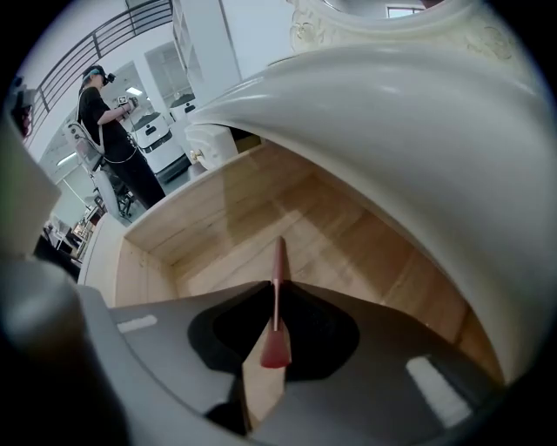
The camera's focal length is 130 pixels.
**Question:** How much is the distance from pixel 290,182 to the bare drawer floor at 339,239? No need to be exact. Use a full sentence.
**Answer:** As the crow flies, pixel 290,182 to the bare drawer floor at 339,239 is 10 centimetres.

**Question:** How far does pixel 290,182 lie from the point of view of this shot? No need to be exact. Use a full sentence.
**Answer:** The range from the camera to pixel 290,182 is 18 centimetres.

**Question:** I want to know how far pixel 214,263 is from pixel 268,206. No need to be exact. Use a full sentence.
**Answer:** The estimated distance from pixel 268,206 to pixel 214,263 is 10 centimetres.

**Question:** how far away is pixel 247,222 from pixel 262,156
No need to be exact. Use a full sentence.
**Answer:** Taking depth into account, pixel 262,156 and pixel 247,222 are 9 centimetres apart.

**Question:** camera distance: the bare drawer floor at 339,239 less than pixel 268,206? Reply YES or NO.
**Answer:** YES

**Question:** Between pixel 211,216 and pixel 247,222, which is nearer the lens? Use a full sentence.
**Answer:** For pixel 247,222 versus pixel 211,216, closer to the camera is pixel 211,216.

